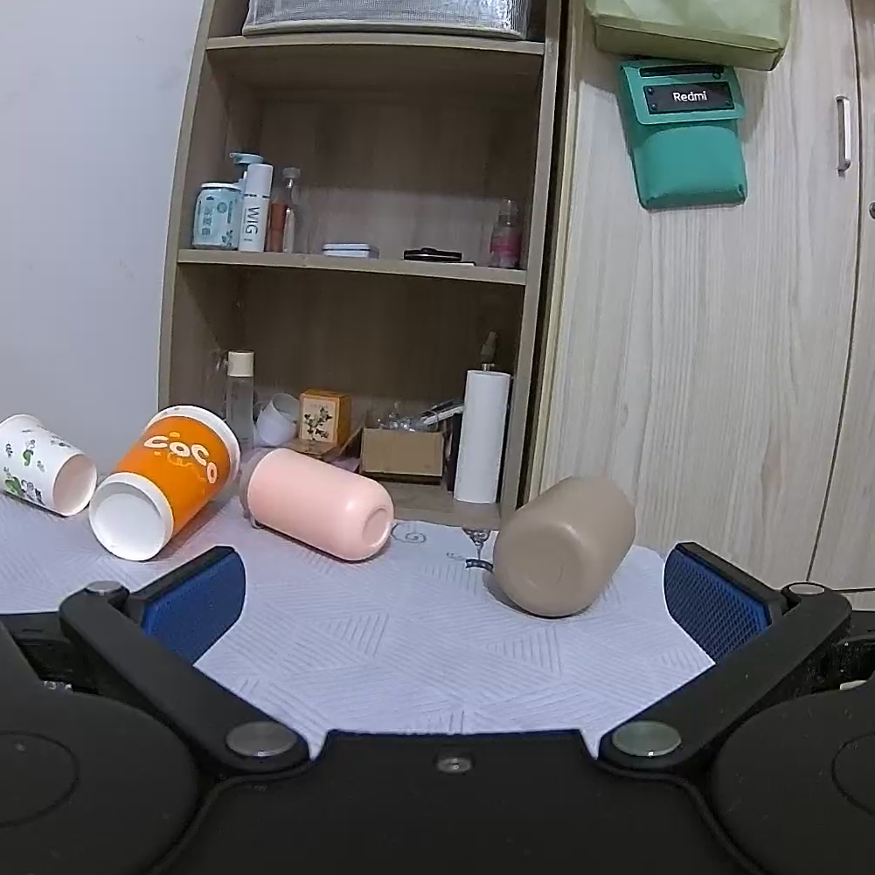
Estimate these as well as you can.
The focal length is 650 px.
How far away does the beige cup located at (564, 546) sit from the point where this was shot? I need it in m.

approximately 0.378 m

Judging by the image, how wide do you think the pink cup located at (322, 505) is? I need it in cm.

approximately 6.3 cm

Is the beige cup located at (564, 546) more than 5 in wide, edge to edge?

no

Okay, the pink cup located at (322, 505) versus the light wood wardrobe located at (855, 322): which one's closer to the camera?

the pink cup

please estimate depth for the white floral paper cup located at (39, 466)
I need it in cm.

approximately 42.2 cm

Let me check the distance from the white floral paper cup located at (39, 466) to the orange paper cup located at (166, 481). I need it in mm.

approximately 122 mm

